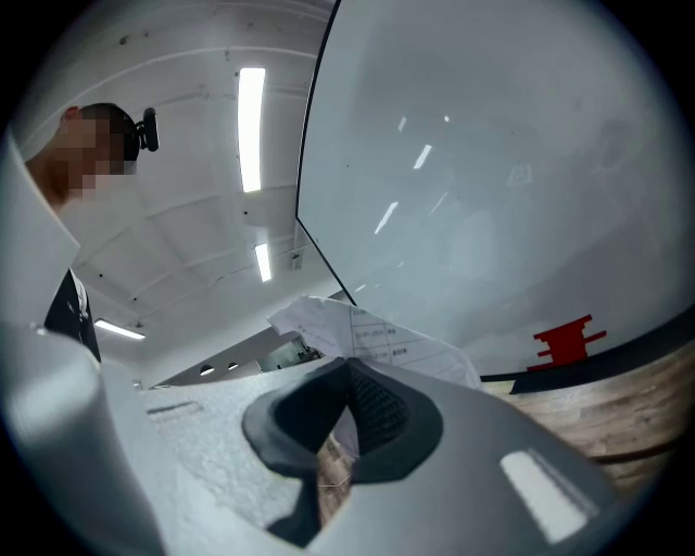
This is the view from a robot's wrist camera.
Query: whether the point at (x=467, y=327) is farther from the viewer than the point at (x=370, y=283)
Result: Nope
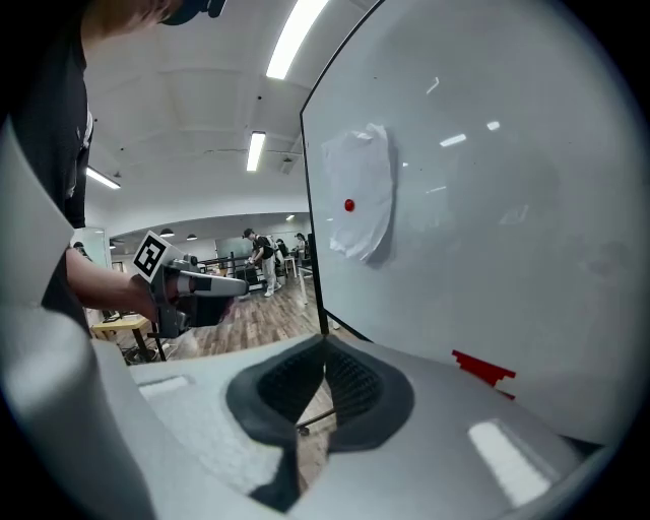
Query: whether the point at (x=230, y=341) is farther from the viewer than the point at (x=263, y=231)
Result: Nope
